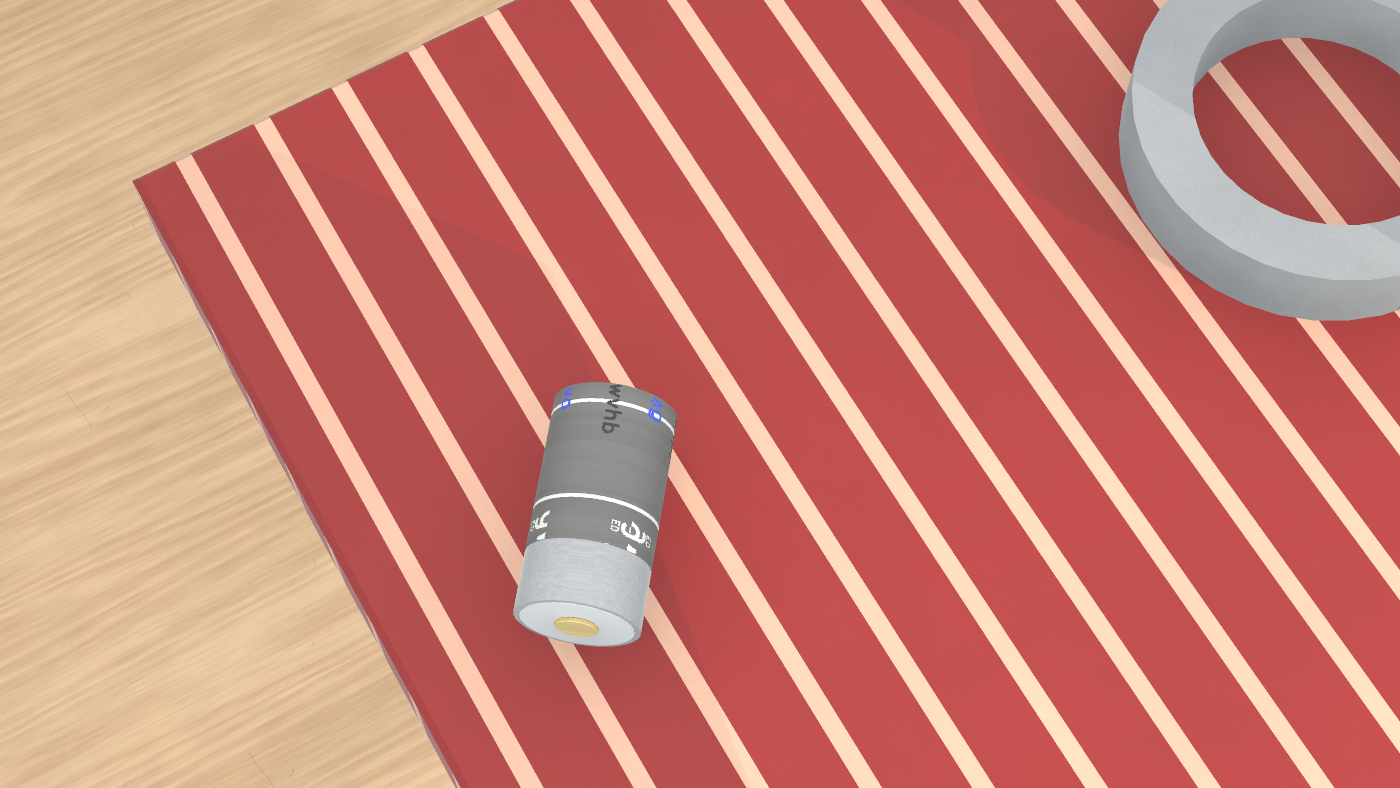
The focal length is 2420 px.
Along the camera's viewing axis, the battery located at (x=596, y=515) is 609 mm out.
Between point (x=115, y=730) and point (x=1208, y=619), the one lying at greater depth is point (x=115, y=730).
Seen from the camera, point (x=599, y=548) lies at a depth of 606 mm.
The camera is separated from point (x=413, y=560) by 640 mm.
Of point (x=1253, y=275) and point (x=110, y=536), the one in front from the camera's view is point (x=1253, y=275).
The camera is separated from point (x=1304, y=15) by 696 mm.
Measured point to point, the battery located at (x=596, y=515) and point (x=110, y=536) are 853 mm apart.
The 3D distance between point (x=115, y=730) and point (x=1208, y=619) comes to 864 mm.
